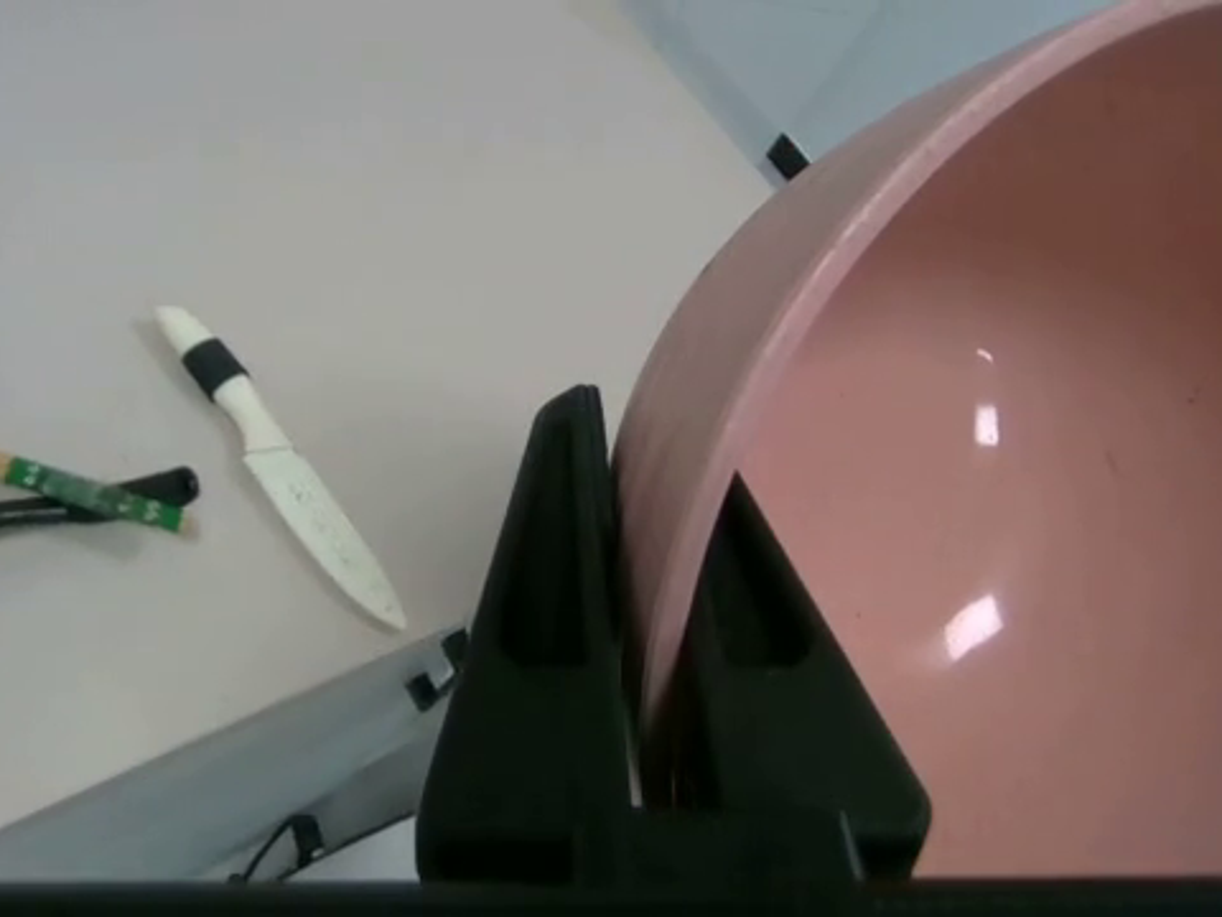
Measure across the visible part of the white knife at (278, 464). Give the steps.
Real size ≈ 19.9 cm
Opposite edges: (167, 305), (392, 627)
Size in pixels = sqrt((392 - 167)^2 + (627 - 305)^2) = 393 px
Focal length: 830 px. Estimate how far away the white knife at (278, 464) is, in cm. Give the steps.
Depth = focal length * real size / size in pixels = 830 * 19.9 / 393 = 42.0 cm
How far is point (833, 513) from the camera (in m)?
0.162
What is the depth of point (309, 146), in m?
0.551
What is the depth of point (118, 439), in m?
0.382
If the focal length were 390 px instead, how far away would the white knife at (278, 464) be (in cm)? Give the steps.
Depth = focal length * real size / size in pixels = 390 * 19.9 / 393 = 19.7 cm
